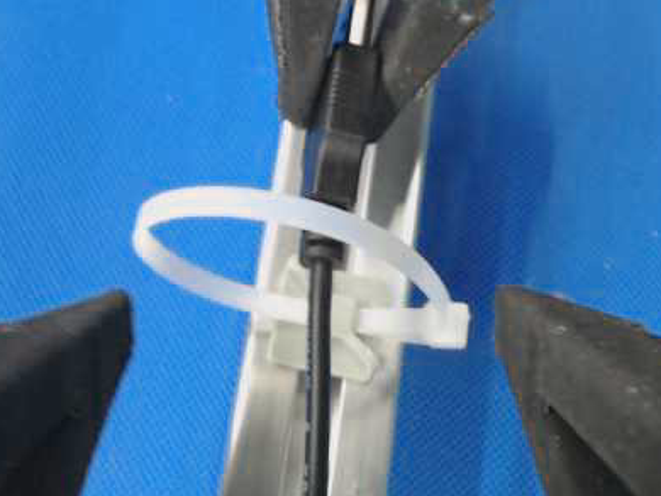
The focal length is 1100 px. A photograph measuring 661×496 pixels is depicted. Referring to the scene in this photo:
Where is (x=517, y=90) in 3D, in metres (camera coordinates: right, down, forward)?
(0.044, -0.037, 0.262)

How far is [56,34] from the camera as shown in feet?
0.843

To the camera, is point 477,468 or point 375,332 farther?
point 477,468

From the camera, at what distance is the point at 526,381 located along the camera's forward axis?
141 mm

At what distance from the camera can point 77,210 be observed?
0.787 feet

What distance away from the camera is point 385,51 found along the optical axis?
175 millimetres

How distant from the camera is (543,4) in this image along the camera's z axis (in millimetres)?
273

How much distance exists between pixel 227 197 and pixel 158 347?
81 millimetres

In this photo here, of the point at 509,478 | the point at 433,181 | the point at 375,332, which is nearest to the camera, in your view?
the point at 375,332

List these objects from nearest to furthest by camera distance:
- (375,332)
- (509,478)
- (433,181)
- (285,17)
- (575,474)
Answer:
(575,474)
(285,17)
(375,332)
(509,478)
(433,181)

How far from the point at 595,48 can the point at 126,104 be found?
113mm

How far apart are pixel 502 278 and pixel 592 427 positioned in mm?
132

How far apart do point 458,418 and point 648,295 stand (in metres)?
0.053

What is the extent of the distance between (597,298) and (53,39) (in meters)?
0.137

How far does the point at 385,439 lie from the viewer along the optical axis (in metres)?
0.198

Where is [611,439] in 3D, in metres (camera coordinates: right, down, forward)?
(0.027, 0.018, 0.106)

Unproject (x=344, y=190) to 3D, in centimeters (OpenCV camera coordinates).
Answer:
(0.2, -0.9, 17.2)

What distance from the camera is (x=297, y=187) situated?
215 millimetres

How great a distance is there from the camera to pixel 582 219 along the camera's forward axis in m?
0.251

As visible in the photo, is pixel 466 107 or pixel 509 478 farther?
pixel 466 107

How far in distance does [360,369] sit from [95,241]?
0.072m

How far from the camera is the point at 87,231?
23.8cm

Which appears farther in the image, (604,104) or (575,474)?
(604,104)
